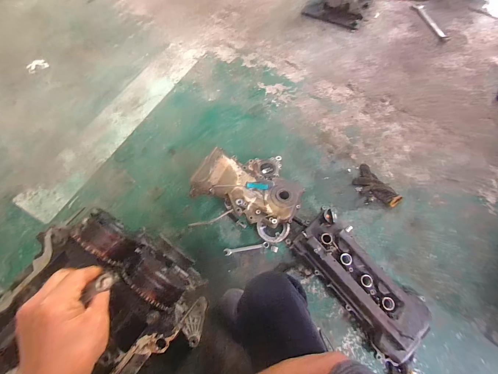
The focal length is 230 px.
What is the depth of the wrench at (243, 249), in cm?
86.9
